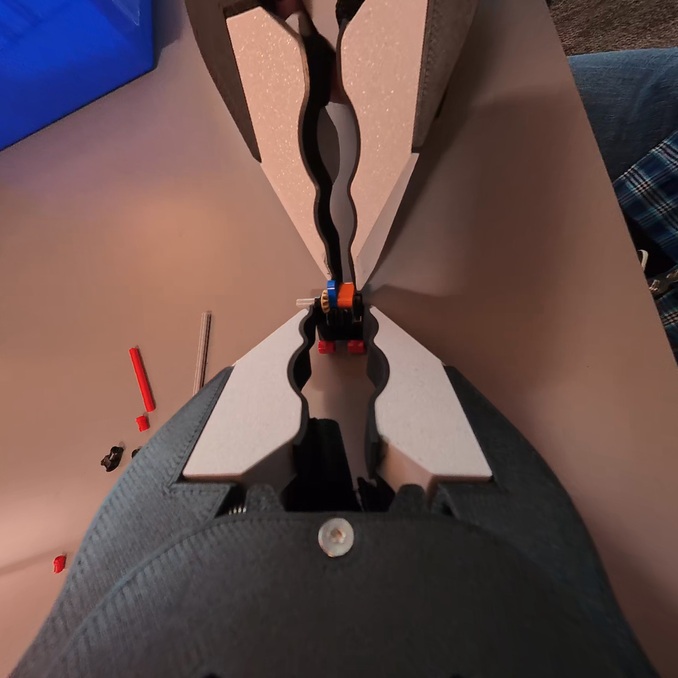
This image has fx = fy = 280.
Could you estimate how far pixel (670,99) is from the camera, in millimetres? Around 201 millimetres.
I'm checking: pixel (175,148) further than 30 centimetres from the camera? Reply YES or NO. NO.
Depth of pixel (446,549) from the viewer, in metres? Around 0.047 metres.
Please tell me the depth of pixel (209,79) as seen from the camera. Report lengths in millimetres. Around 207 millimetres.
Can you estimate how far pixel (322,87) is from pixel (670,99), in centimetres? Around 26.9 centimetres.
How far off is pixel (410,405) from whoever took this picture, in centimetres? Around 7.9 centimetres.
